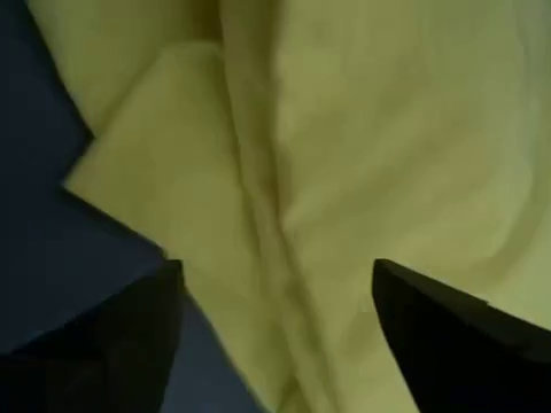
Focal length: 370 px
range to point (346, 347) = 176 mm
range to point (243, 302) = 153 mm
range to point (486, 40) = 209 mm
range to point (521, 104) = 234 mm
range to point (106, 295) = 121 mm
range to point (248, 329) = 155 mm
